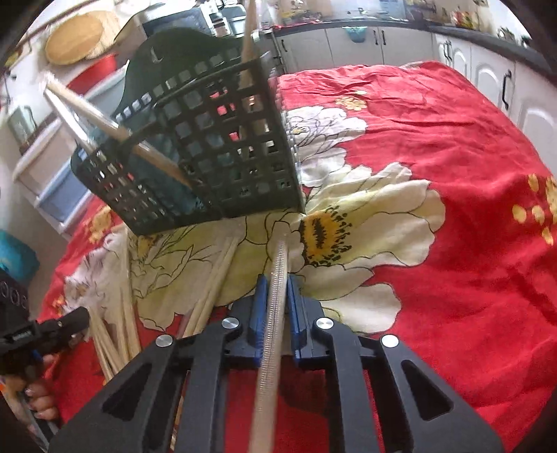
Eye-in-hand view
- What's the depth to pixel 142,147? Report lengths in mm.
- 112 mm.
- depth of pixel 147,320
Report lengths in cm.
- 12.7 cm or so.
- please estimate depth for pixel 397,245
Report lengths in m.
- Roughly 0.107 m from the viewpoint.
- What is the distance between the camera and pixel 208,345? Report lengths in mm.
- About 62 mm from the camera.
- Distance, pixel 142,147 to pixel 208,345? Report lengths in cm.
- 12.3 cm
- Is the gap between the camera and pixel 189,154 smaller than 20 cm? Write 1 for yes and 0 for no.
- 1
